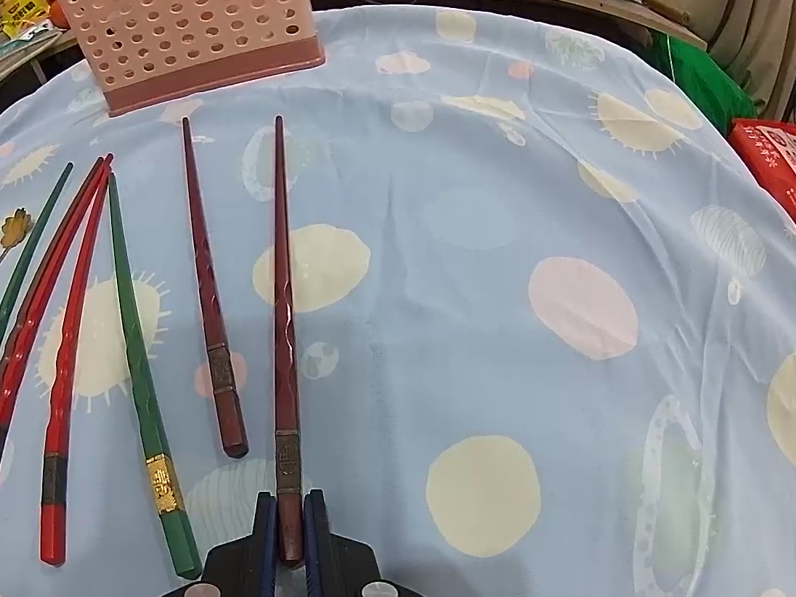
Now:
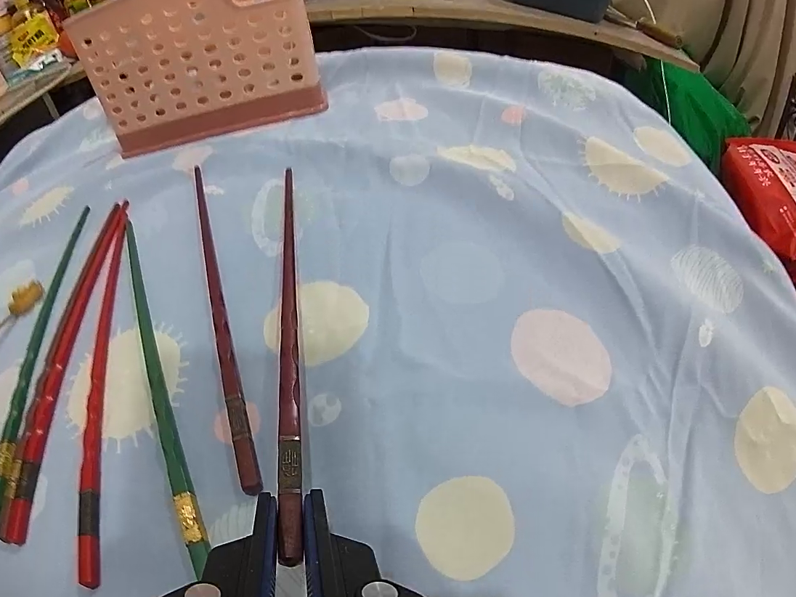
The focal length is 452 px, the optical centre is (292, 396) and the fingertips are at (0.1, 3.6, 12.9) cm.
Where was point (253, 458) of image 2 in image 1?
[237, 415]
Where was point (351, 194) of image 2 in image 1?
[349, 141]
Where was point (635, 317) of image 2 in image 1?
[661, 270]
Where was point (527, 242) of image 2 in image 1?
[541, 189]
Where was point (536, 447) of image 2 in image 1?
[561, 404]
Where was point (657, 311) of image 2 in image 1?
[683, 265]
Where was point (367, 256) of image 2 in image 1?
[368, 202]
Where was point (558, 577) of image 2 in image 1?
[586, 554]
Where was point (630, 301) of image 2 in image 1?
[655, 253]
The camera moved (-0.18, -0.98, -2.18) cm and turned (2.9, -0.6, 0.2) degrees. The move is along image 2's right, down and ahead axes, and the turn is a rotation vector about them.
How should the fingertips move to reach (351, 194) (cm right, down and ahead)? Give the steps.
In image 1: (349, 141)
Lens distortion: too large to triangulate
Depth by eye ≈ 23.8 cm
Right of the camera ≈ 3.4 cm
Down from the camera ≈ -11.6 cm
Offset = (right, down, depth) - fingertips = (3.4, -11.6, 23.8) - (0.1, 3.6, 12.9) = (3.3, -15.2, 10.9) cm
Is that point where the fingertips would close? no
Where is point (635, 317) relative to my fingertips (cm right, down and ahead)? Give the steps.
In image 1: (661, 270)
Lens distortion: too large to triangulate
Depth by eye ≈ 15.5 cm
Right of the camera ≈ 15.2 cm
Down from the camera ≈ -3.5 cm
Offset = (right, down, depth) - fingertips = (15.2, -3.5, 15.5) - (0.1, 3.6, 12.9) = (15.1, -7.1, 2.6) cm
Is that point where the fingertips would close? no
